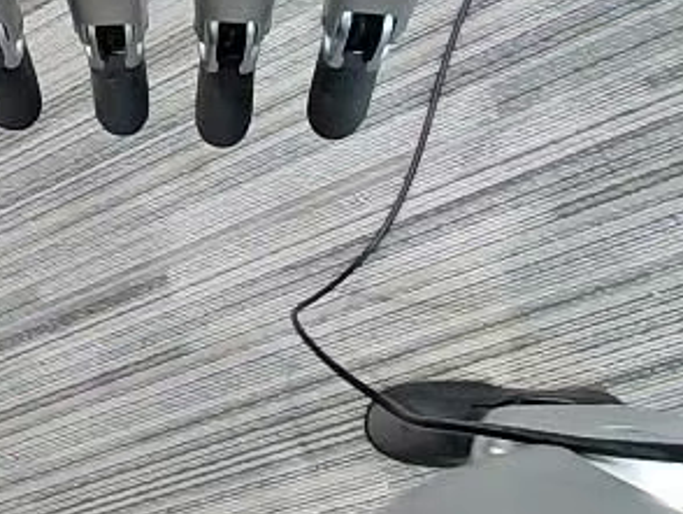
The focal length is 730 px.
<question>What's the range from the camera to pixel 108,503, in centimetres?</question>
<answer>approx. 65.5 cm</answer>
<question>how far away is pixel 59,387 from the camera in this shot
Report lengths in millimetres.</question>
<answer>approx. 677 mm</answer>
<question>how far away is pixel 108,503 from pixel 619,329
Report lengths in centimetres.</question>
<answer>approx. 45.7 cm</answer>
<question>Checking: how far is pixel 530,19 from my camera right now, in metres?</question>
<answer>approx. 0.665 m</answer>
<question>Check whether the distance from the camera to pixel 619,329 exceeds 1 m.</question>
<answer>no</answer>
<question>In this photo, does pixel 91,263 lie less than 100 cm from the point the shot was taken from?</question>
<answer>yes</answer>
